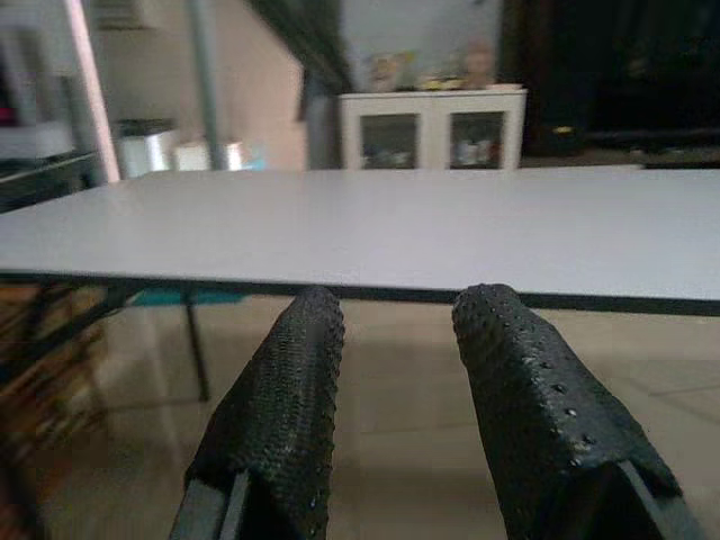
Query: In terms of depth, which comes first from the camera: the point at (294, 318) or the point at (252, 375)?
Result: The point at (252, 375) is the nearer one.
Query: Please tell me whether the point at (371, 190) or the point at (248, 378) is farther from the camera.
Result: The point at (371, 190) is farther.
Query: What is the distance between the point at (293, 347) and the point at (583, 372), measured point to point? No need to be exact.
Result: I get 4 cm.
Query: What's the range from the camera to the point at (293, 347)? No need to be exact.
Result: Around 8 cm.
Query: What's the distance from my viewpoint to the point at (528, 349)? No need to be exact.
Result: The point at (528, 349) sits about 7 cm away.
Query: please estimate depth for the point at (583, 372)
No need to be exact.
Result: It's about 7 cm away.
